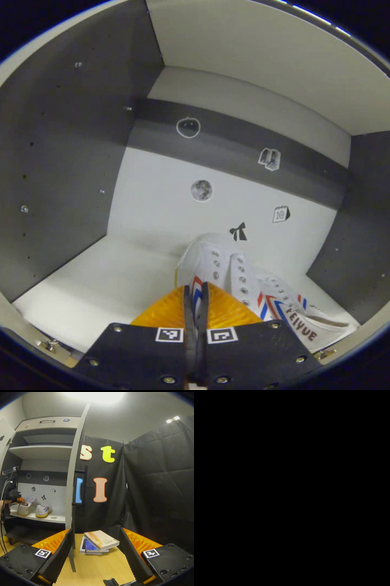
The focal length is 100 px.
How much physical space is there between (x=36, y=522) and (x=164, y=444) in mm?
1332

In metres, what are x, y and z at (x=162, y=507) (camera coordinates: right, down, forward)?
(0.521, 0.164, 0.599)

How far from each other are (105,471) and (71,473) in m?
0.944

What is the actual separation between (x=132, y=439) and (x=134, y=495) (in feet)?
3.356

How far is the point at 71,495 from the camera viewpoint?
224mm

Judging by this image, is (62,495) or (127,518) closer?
(62,495)

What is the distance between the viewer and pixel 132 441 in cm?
99.8

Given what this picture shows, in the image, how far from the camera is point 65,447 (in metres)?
0.473

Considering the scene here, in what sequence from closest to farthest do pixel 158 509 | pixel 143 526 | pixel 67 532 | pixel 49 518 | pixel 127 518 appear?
pixel 67 532 < pixel 49 518 < pixel 158 509 < pixel 143 526 < pixel 127 518

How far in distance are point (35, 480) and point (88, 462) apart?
635 mm

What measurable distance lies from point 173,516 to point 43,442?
1.251 metres

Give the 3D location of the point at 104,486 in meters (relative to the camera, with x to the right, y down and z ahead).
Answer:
(0.088, -0.032, 1.125)

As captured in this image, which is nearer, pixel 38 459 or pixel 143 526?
pixel 38 459

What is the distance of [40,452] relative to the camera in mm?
523

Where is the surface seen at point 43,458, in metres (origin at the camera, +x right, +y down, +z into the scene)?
(-0.432, -0.283, 0.640)

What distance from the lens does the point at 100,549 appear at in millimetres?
538

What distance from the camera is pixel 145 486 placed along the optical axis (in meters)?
0.807

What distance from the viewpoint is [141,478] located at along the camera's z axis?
33.49 inches

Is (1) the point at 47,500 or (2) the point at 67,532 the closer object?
(2) the point at 67,532

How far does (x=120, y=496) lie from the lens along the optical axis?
1.139 metres

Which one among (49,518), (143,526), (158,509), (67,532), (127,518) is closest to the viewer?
(67,532)

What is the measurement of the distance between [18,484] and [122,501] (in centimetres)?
114.1

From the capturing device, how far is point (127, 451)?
1.086 meters
